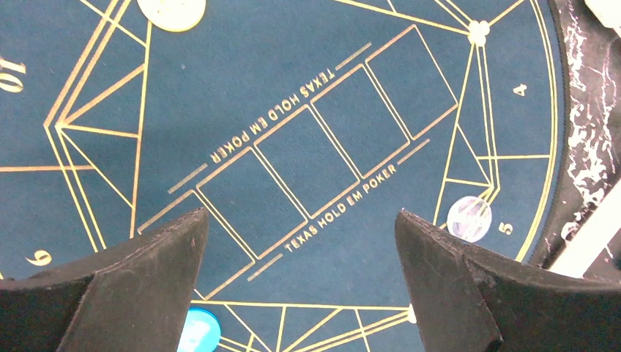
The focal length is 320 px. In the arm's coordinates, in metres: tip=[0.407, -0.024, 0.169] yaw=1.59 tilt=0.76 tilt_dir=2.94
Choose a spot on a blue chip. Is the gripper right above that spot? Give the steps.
Blue chip: pixel (201, 328)
Spot straight below the gripper: (269, 176)
Offset right in the image ≈ -0.065 m
Offset up in the image ≈ -0.141 m
Image right, in the arm's axes = (cos(yaw), sin(yaw)) = (cos(1.59), sin(1.59)) = (-0.019, 1.000)
Image up, in the arm's axes = (-sin(yaw), cos(yaw)) = (-1.000, -0.019)
Move = offset right × image right + offset up × image up = -0.065 × (-0.019, 1.000) + (-0.141) × (-1.000, -0.019) = (0.142, -0.062) m
Target = tip + move = (0.407, -0.024) + (0.142, -0.062) = (0.549, -0.086) m
Distance to move = √(0.142² + (-0.062)²) = 0.155 m
Lined up (within 0.02 m)? 0.155 ≥ 0.02, so no
